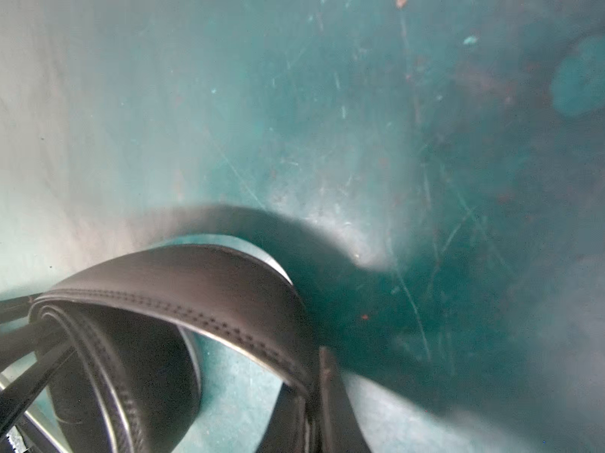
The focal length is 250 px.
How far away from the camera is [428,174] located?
0.257 feet

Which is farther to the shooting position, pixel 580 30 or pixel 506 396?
pixel 506 396

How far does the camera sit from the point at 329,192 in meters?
0.093

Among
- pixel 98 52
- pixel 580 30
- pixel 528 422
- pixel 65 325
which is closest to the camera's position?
pixel 580 30

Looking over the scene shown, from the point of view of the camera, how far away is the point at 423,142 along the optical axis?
77mm

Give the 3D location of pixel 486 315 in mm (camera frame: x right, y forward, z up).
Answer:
(57, 79, -26)

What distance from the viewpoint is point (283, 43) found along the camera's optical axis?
90 millimetres

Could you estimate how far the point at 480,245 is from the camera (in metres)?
0.076

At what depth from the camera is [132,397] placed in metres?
0.112

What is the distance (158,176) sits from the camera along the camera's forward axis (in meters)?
0.132

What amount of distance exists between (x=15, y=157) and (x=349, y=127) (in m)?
0.273

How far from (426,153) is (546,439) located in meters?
0.090

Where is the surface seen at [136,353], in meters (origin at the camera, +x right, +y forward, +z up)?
(-0.076, 0.117, -0.054)

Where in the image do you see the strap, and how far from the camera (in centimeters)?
(192,282), 8.8 centimeters

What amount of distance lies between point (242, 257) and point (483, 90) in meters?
0.097

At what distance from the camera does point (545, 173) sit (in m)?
0.067

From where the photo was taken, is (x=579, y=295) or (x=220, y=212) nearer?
(x=579, y=295)

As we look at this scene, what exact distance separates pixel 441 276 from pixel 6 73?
303 mm
